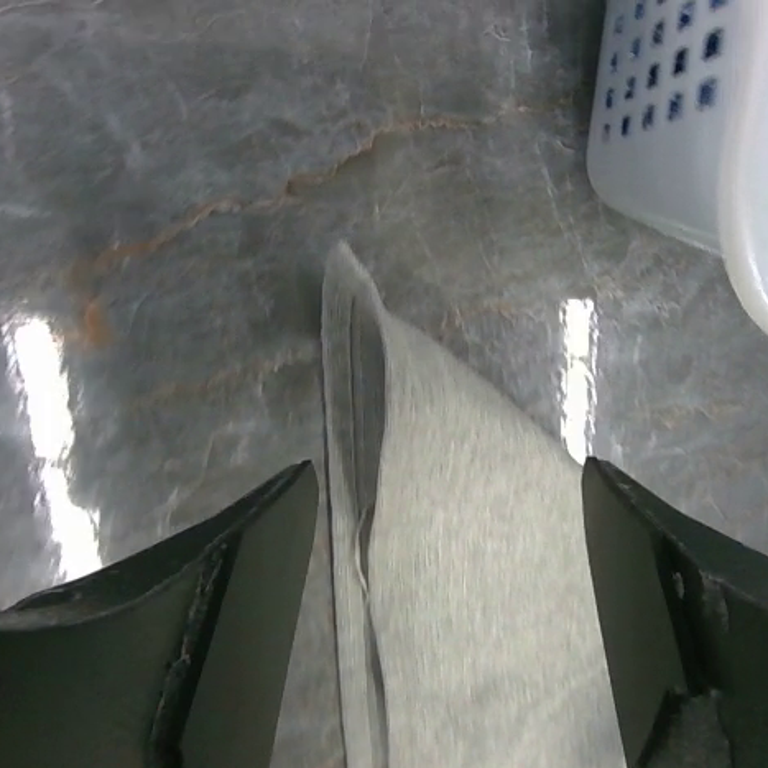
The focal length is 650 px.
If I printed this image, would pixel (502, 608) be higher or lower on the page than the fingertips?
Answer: Pixel (502, 608) is lower in the image.
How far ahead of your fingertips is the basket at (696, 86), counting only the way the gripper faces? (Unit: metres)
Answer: Roughly 0.07 metres ahead of the tips.
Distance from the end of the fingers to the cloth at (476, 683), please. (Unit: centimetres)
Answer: I estimate 14 centimetres.
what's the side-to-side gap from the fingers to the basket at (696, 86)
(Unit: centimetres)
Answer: Approximately 6 centimetres to the right.
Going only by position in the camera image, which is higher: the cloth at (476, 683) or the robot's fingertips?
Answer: In the camera image, the robot's fingertips appear higher than the cloth at (476, 683).
